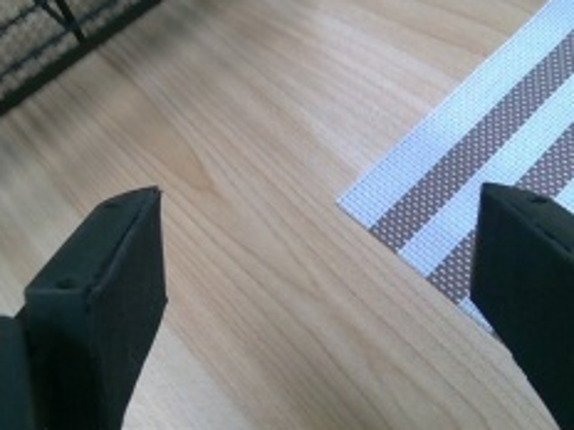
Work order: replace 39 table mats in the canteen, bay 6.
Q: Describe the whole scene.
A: Two dark gripper fingers reach in from the left and right over a light wood-grain surface. A woven mat with pale and brown stripes lies on the right, and part of a black wire mesh object shows in the top left corner. The surface between the fingers is empty.
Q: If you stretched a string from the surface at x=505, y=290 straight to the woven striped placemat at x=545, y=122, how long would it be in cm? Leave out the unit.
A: 10.9
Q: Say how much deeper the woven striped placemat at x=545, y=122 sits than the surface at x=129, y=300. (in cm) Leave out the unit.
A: 9.7
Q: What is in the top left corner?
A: Part of a black wire mesh object
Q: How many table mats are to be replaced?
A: The work order says to replace 39 table mats.
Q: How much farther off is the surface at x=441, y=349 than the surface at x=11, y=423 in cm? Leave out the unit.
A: 9.7
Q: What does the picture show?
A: A gripper's two dark fingers are held over a wood-grain surface with a striped woven mat on it.
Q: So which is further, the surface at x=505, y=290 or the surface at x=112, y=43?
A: surface at x=112, y=43
